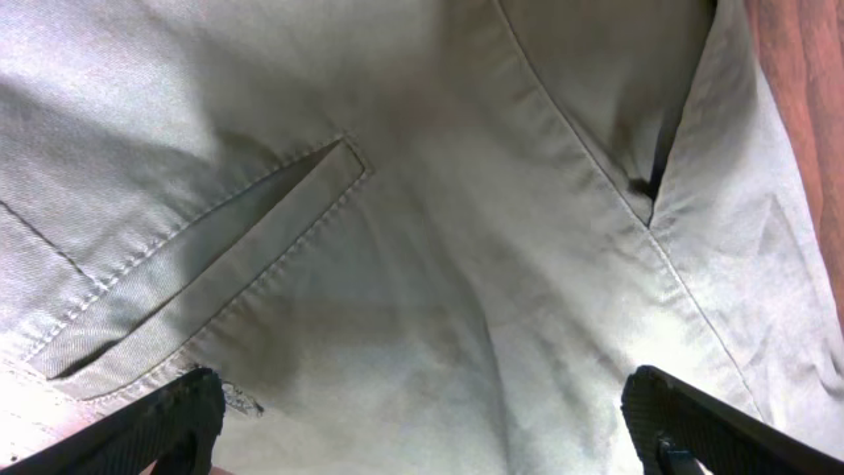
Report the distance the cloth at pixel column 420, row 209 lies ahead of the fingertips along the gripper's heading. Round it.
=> 7 cm
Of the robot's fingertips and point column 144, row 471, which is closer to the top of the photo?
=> the robot's fingertips
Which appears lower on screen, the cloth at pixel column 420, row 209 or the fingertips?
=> the fingertips
